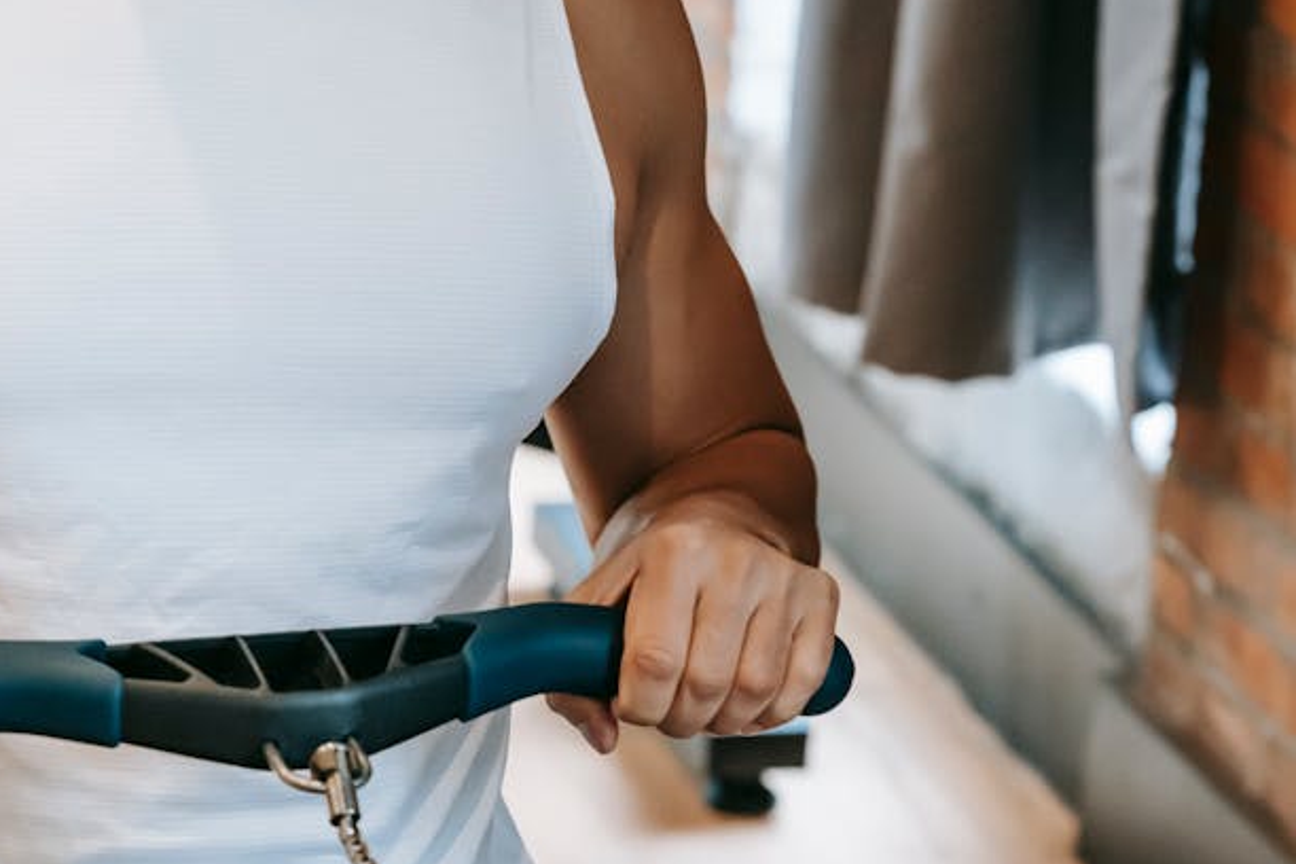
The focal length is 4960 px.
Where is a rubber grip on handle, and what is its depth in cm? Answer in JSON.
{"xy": [581, 657], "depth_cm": 187.4}
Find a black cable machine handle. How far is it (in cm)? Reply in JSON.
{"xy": [284, 680], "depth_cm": 182.8}
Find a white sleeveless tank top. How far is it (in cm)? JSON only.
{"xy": [170, 361], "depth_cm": 191.7}
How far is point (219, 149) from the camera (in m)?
1.933
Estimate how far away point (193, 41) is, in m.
1.930
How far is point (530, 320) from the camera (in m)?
1.987
